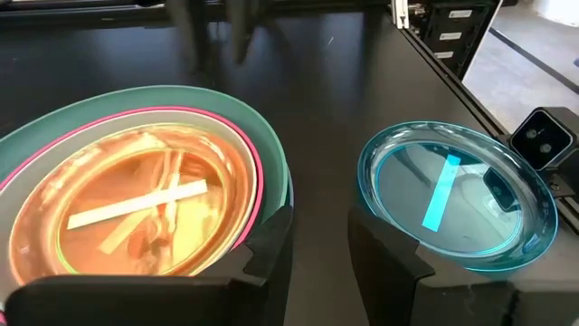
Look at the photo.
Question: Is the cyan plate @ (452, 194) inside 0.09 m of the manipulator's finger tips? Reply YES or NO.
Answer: NO

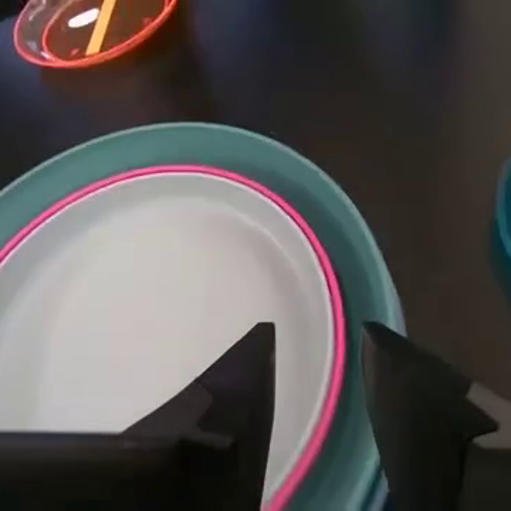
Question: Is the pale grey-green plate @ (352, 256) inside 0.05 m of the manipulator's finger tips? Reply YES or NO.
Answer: NO

